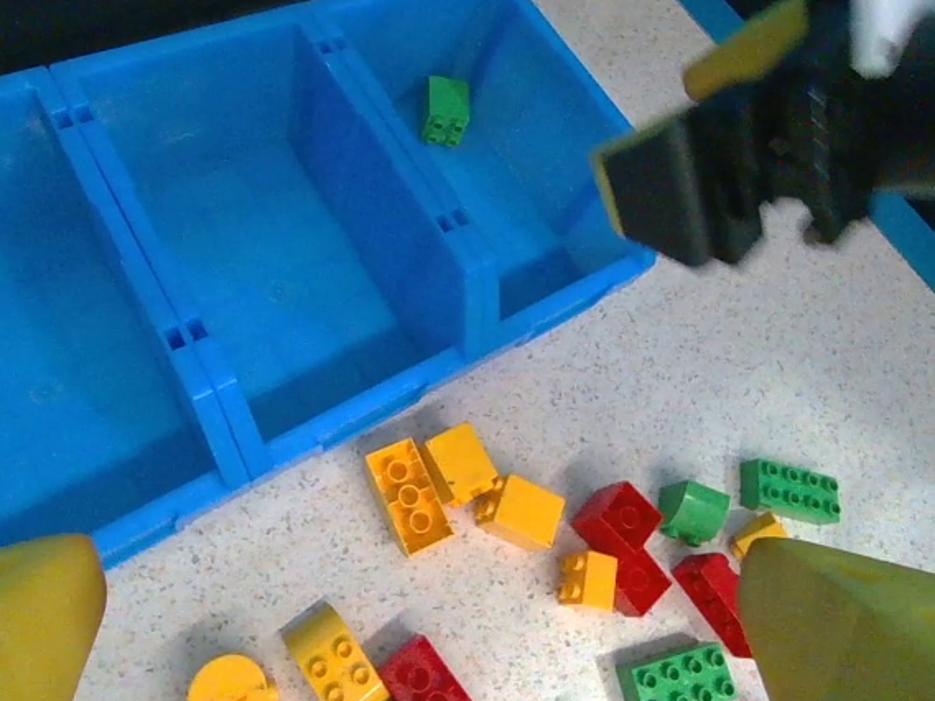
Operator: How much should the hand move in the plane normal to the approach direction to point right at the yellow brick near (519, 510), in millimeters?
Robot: right 61 millimeters and down 193 millimeters
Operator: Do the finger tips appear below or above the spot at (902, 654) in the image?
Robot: above
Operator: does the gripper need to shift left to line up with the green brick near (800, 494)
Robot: no
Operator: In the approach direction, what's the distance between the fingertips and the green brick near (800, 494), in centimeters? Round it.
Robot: 28 centimeters
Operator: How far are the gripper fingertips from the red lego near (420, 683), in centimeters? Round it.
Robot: 30 centimeters
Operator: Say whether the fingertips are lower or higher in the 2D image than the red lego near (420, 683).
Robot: higher
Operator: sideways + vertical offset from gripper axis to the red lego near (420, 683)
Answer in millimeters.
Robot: right 2 millimeters and down 253 millimeters
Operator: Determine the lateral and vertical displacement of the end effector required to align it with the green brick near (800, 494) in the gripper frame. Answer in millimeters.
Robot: right 265 millimeters and down 224 millimeters
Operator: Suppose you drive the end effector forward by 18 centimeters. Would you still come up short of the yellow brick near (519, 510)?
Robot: yes
